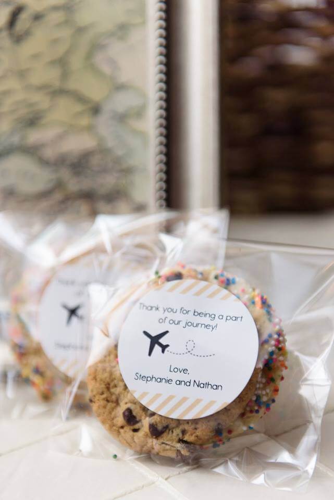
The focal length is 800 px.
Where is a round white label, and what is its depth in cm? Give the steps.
Location: (188, 349)
Edge pixels: (133, 394), (242, 303)
Span in the image = √((242 - 133)² + (394 - 303)²) = 142 px
True span ≈ 5.1 cm
Distance from the camera = focal length × true span / span in the image = 800 × 5.1 / 142 = 28.7 cm
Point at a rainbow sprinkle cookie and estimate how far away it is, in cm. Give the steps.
Location: (206, 427)
Edge pixels: (116, 438), (279, 324)
Span in the image = √((279 - 116)² + (438 - 324)²) = 199 px
True span ≈ 7.1 cm
Distance from the camera = focal length × true span / span in the image = 800 × 7.1 / 199 = 28.5 cm
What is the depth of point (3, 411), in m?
0.332
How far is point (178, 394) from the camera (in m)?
0.285
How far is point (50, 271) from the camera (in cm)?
35.2
